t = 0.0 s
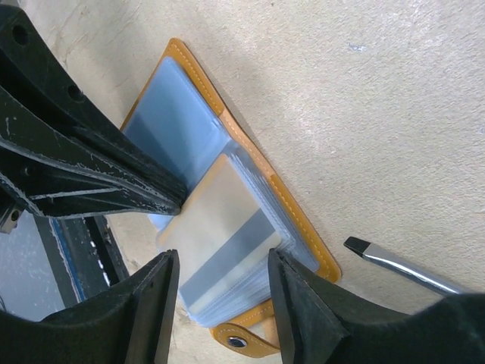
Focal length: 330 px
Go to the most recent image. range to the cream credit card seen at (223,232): 17.3 cm
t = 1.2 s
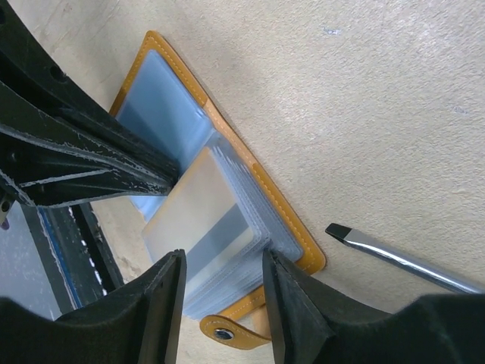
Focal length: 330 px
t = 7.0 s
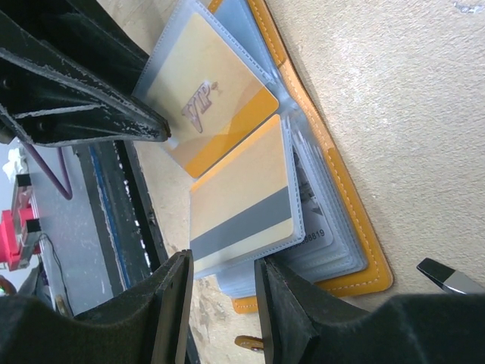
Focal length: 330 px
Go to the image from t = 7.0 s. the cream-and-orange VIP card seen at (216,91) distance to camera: 15.5 cm
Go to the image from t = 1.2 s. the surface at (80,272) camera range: 31.2 cm
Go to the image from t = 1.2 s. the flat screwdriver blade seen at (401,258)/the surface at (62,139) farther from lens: the surface at (62,139)
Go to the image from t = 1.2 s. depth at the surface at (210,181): 16.5 cm
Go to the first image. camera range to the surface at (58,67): 15.1 cm
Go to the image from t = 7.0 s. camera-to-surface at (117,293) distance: 35.2 cm
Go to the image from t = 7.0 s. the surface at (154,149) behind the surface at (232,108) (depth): 10.7 cm
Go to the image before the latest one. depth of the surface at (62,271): 33.2 cm
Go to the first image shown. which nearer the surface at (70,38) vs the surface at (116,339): the surface at (116,339)
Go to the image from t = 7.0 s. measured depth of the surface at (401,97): 11.5 cm
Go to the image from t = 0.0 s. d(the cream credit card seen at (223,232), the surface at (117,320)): 10.2 cm
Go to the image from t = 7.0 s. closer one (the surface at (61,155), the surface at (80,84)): the surface at (80,84)
